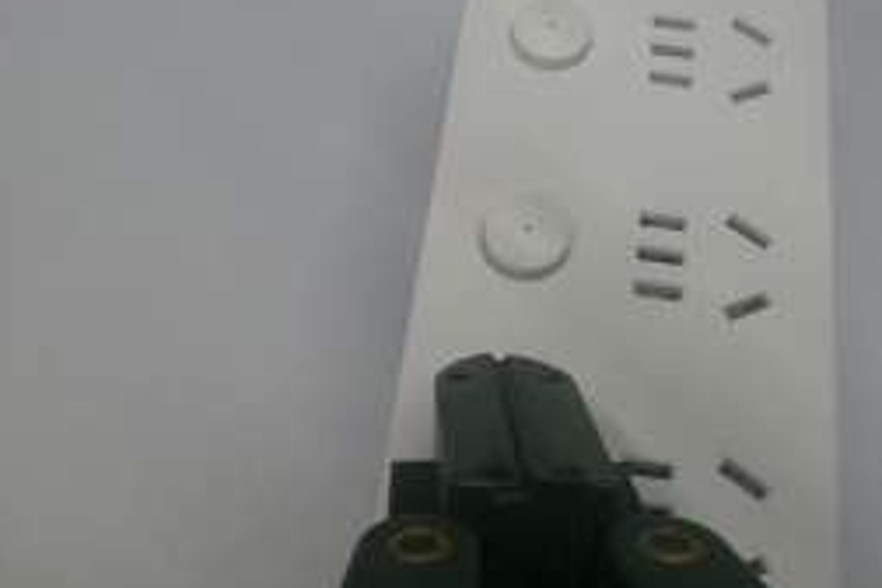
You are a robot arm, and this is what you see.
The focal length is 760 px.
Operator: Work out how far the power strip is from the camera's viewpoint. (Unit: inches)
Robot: The depth is 4.8 in.
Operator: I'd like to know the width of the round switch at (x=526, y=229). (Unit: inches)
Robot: My estimate is 0.5 in.
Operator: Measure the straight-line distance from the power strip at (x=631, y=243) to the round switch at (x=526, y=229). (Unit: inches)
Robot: 0.7 in or so.
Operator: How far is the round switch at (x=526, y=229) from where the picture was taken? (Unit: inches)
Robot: I'd estimate 4.8 in.
